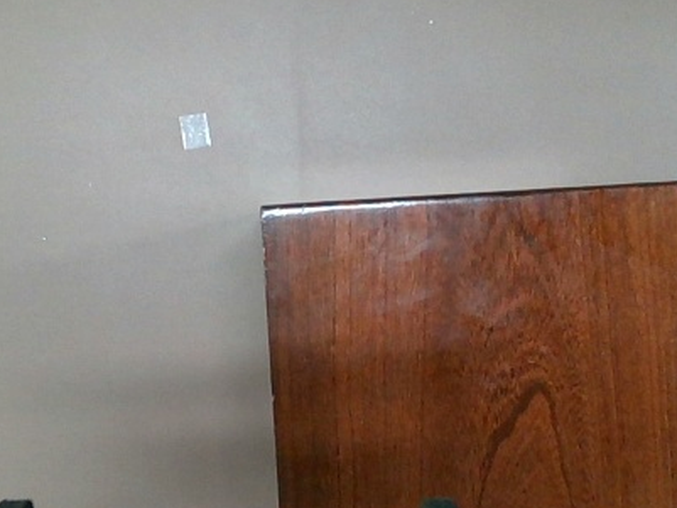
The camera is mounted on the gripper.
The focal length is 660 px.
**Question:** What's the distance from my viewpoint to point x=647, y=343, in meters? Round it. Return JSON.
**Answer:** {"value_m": 0.40}

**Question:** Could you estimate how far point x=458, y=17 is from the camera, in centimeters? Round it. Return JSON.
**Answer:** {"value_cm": 59}

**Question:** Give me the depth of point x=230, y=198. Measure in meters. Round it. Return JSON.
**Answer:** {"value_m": 0.58}

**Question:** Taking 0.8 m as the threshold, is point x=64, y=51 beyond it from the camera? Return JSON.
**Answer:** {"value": false}

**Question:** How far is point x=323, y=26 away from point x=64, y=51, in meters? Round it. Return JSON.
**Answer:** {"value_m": 0.23}

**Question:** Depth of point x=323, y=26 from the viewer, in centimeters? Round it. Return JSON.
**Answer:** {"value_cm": 58}

